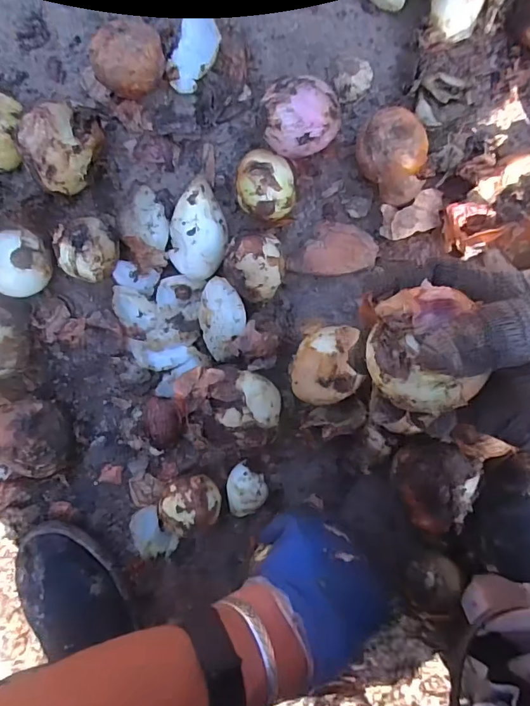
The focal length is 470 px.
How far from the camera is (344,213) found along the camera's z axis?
411 mm

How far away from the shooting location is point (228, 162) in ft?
1.377

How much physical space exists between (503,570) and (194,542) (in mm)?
281

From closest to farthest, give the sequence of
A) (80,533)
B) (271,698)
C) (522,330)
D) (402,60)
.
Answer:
(522,330) < (271,698) < (402,60) < (80,533)

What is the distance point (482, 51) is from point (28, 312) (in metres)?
0.456

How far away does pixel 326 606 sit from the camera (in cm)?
31.8

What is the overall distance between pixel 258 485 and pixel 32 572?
23.3cm

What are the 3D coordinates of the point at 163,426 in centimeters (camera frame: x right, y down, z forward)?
(-9.6, 7.0, 44.5)

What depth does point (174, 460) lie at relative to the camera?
1.523ft

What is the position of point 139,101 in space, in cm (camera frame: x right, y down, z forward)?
(-11.1, -22.3, 41.3)

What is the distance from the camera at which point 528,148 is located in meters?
0.384

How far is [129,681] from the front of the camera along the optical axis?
0.231m

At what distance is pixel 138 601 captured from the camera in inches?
18.23

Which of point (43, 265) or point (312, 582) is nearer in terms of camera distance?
point (312, 582)

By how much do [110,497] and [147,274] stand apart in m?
0.232

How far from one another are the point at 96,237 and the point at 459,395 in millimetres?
318

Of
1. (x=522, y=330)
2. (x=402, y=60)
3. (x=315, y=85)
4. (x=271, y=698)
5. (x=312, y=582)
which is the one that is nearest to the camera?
(x=522, y=330)

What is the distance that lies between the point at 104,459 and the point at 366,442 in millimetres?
263

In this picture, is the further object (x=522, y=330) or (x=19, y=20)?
(x=19, y=20)

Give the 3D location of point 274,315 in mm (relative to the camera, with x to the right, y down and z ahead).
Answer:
(8, -35, 430)

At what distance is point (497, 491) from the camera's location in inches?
15.41

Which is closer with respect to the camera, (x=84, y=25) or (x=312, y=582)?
(x=312, y=582)

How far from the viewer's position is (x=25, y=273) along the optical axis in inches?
16.01
